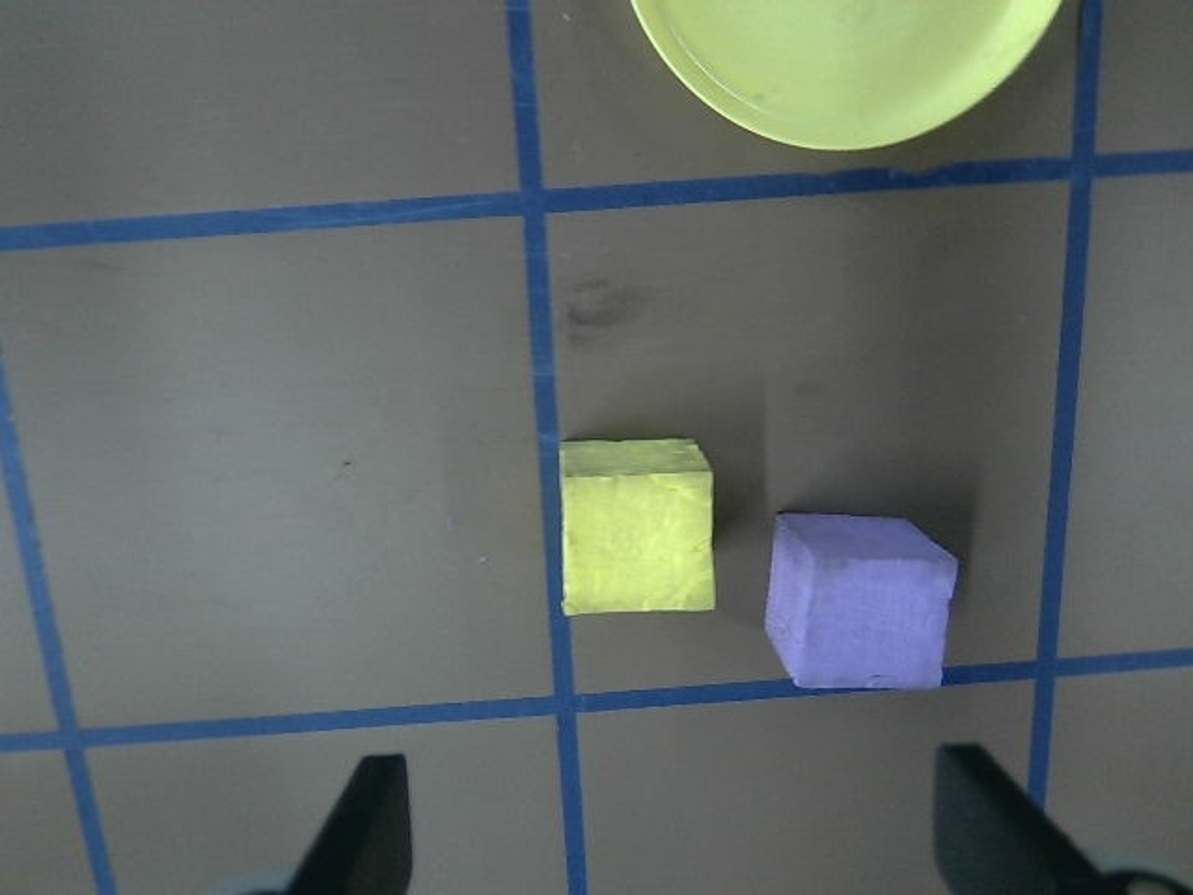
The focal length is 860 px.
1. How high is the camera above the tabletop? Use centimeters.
38.1
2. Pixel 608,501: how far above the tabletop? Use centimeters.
6.1
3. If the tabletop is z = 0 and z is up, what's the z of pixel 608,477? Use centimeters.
6.0
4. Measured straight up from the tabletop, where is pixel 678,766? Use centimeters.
0.0
